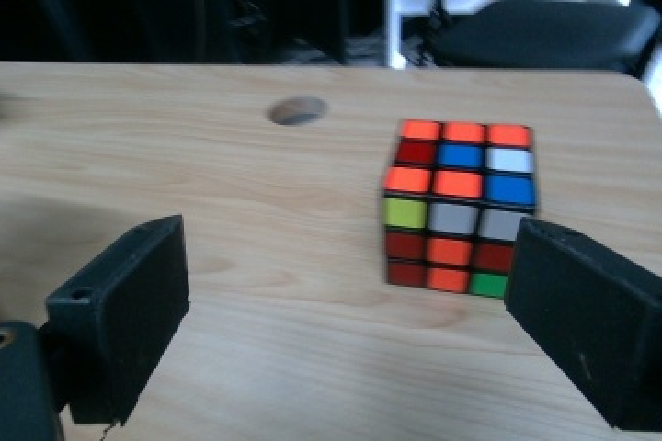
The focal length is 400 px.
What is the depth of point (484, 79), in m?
0.32
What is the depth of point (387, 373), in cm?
16.0
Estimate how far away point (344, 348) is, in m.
0.17
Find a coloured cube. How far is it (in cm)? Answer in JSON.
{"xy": [460, 192], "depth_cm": 15.0}
